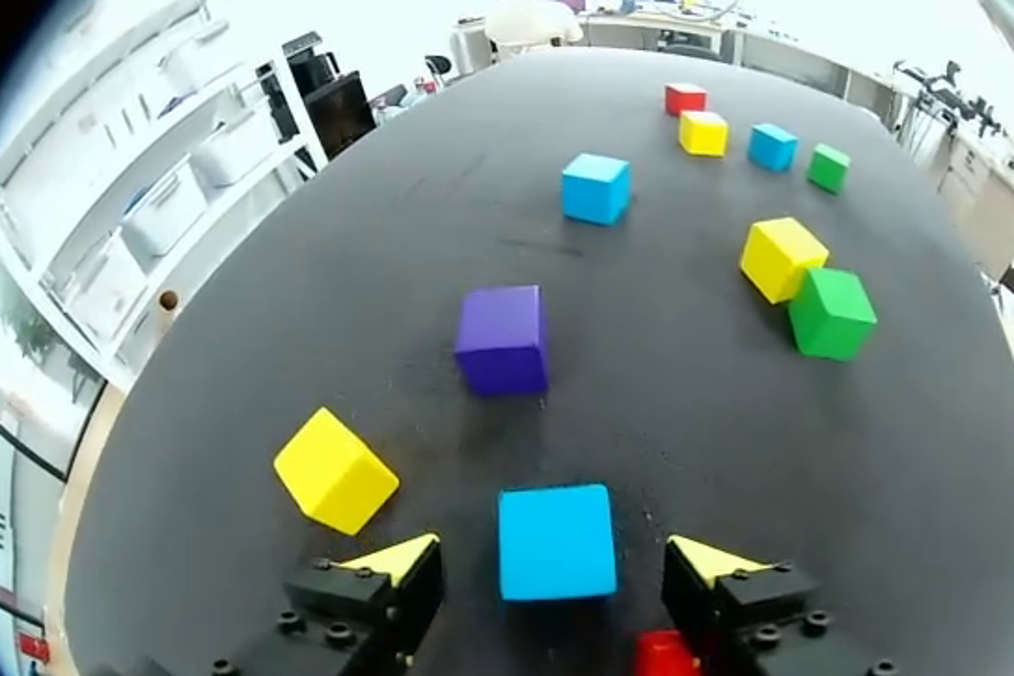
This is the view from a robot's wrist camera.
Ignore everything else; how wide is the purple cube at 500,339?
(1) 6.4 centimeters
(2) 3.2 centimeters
2
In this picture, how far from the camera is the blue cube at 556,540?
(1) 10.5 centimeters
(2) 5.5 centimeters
1
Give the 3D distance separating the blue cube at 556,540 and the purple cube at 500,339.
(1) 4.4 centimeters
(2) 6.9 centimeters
2
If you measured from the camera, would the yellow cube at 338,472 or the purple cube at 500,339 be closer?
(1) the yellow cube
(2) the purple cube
1
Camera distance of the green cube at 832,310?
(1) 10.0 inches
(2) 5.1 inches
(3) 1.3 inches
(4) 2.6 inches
2
